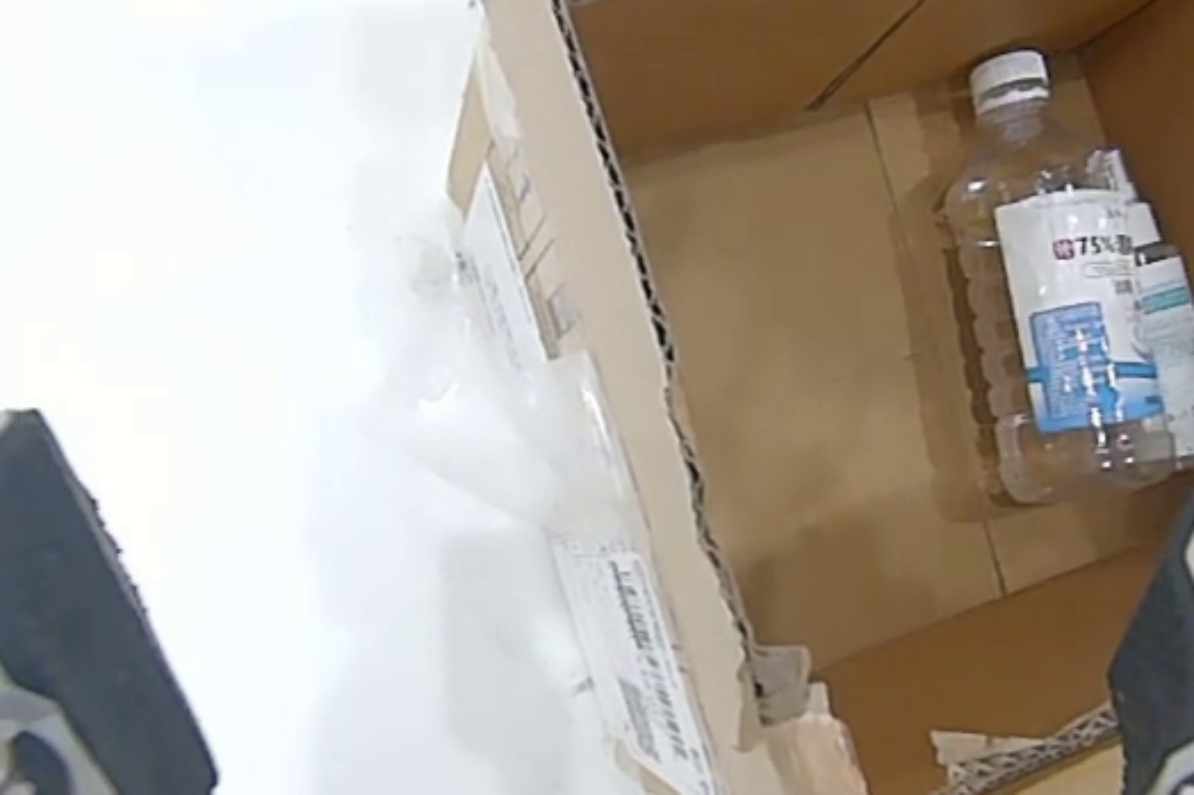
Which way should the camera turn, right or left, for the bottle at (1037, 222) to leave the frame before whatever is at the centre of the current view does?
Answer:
left
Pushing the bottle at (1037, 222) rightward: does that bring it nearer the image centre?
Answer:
no
